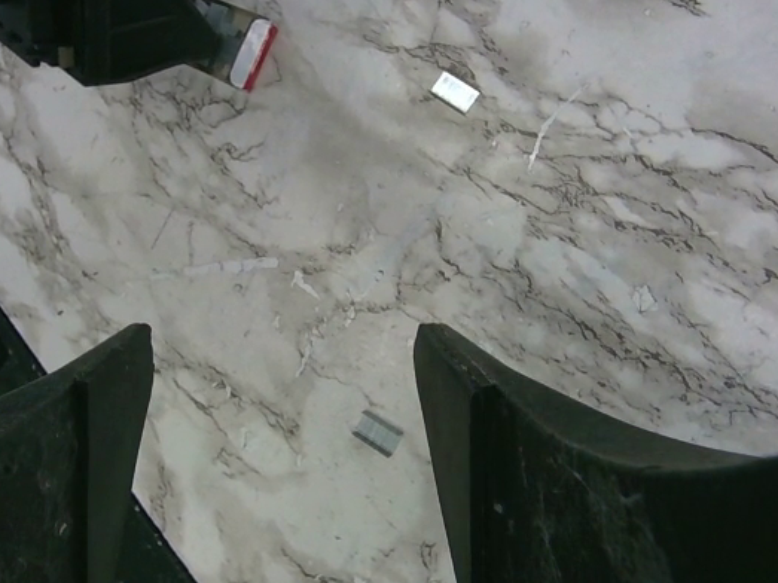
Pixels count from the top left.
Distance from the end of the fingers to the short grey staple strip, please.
15.4 centimetres
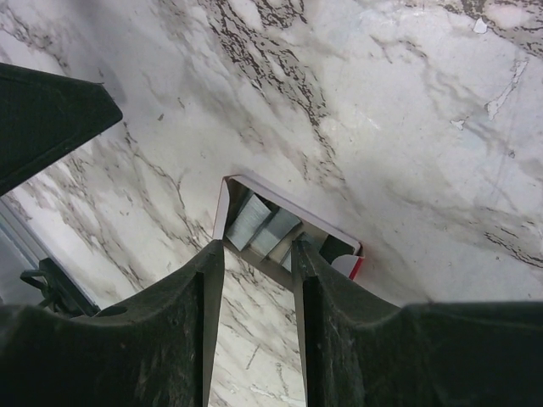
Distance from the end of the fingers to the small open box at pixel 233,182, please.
3.7 centimetres
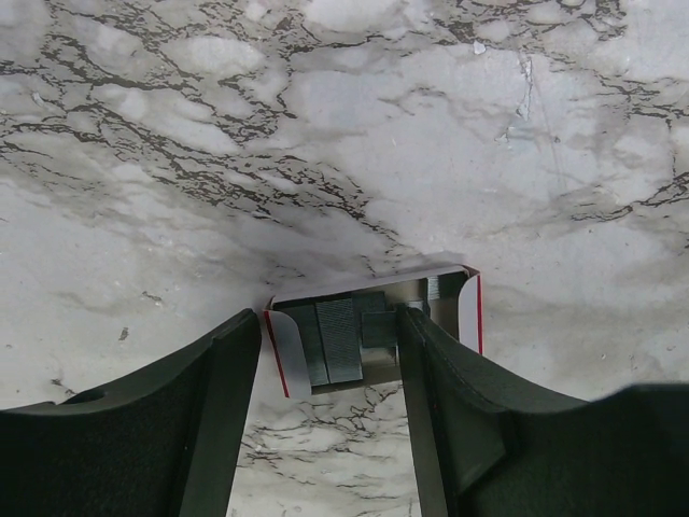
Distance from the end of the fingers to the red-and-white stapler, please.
1.5 centimetres
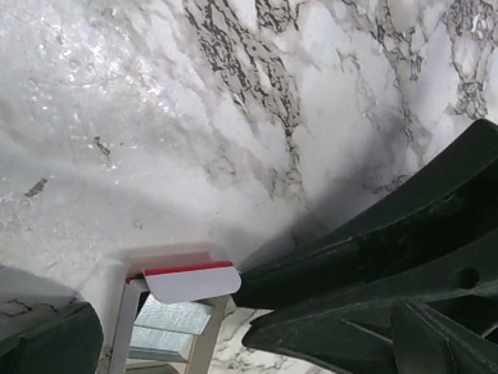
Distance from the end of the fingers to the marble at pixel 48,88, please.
7.8 centimetres
